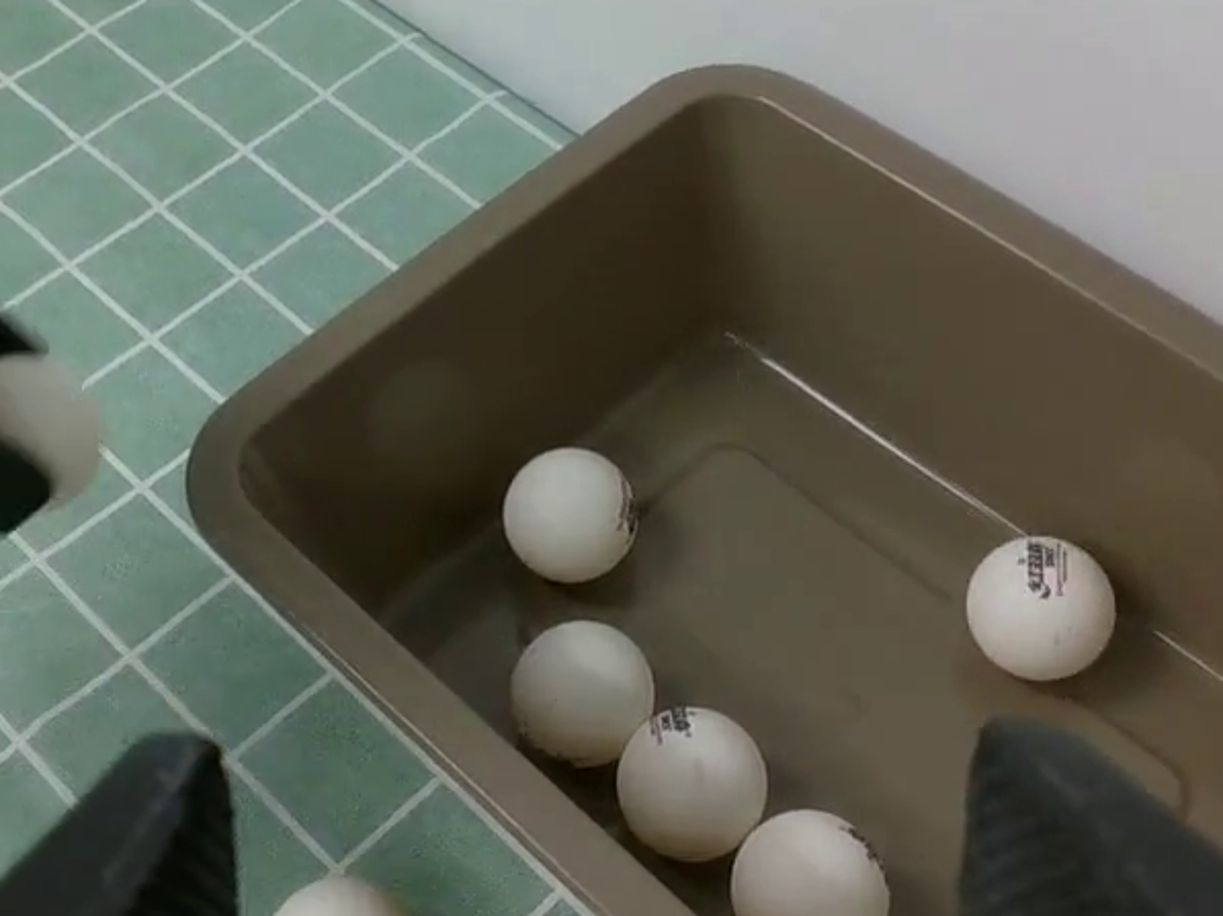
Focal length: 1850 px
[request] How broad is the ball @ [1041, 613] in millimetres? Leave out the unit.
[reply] 41
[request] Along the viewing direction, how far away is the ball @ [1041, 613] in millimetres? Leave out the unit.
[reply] 531
